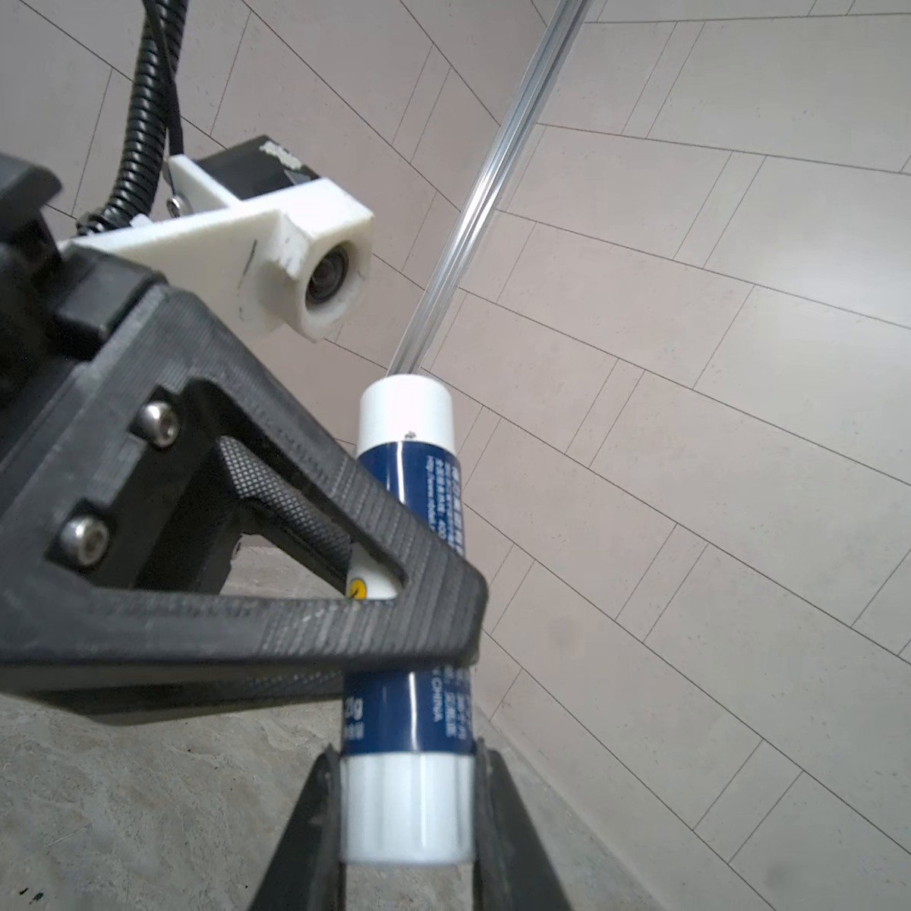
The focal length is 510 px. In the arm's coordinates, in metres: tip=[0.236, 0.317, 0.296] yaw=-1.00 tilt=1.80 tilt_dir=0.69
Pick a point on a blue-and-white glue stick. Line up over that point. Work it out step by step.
Blue-and-white glue stick: pixel (405, 713)
Spot straight below the gripper: (405, 784)
Gap right in the image ≈ -0.007 m
Gap up in the image ≈ -0.004 m
Image right, in the arm's axes = (cos(yaw), sin(yaw)) = (cos(-1.00), sin(-1.00)) = (0.540, -0.841)
Image up, in the arm's axes = (-sin(yaw), cos(yaw)) = (0.841, 0.540)
Move = gap right · image right + gap up · image up = -0.007 · (0.540, -0.841) + (-0.004) · (0.841, 0.540) = (-0.007, 0.004) m
Goal = tip + move = (0.236, 0.317) + (-0.007, 0.004) = (0.229, 0.321) m
Distance to move = √((-0.007)² + 0.004²) = 0.008 m
Already lined up (within 0.02 m)? 0.008 < 0.02, so yes
